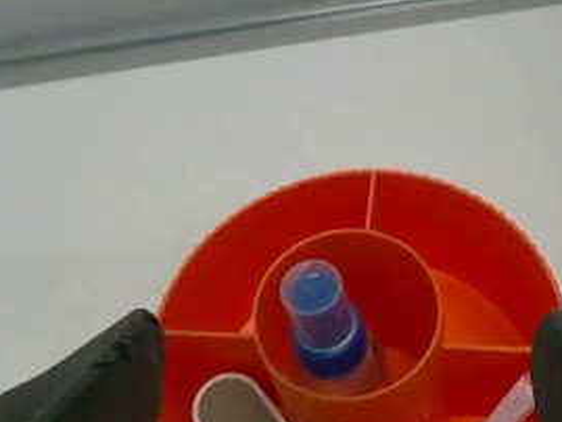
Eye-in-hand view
[request] If the robot grabbed at the view's centre and missed the orange tub at (481, 268), on which side of the orange tub at (481, 268) did that attempt land, left or right?
[reply] left
[request] If someone looks at this photo as it is, which side, right or left, should they search for the orange tub at (481, 268)?
[reply] right
